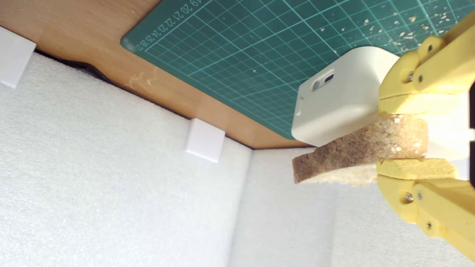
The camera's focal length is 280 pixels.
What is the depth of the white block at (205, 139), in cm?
54.3
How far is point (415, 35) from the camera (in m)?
0.21
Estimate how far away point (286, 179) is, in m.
0.52
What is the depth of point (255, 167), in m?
0.58
